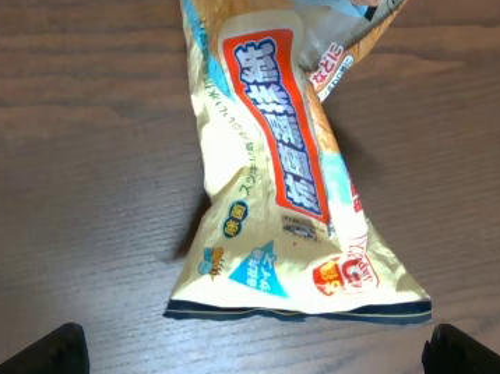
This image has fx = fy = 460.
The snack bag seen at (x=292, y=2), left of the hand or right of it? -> Right.
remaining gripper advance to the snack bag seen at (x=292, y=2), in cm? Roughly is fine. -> 11 cm.
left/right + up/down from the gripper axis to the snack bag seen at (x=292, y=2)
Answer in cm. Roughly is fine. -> Right 1 cm, then up 6 cm.
